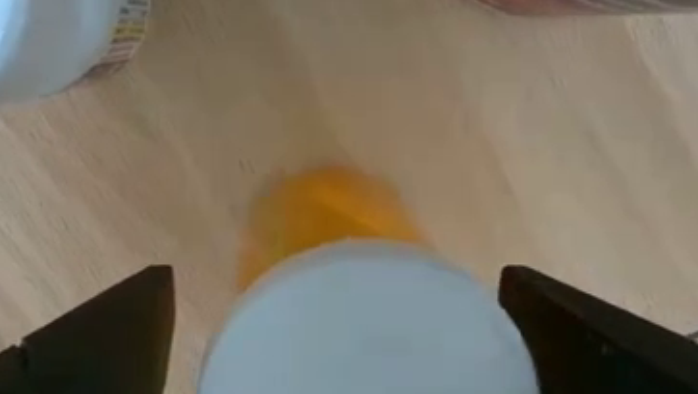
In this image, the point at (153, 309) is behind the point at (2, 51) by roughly twenty-five millimetres.
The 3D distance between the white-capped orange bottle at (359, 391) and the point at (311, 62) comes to eighty-one millimetres.
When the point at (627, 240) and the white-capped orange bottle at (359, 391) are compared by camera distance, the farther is the point at (627, 240).
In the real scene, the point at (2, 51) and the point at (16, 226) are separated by one hundred thirty-three millimetres, point to point.
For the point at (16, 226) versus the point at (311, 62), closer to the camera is the point at (311, 62).
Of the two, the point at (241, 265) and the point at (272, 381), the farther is the point at (241, 265).
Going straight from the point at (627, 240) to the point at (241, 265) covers ninety-three millimetres.
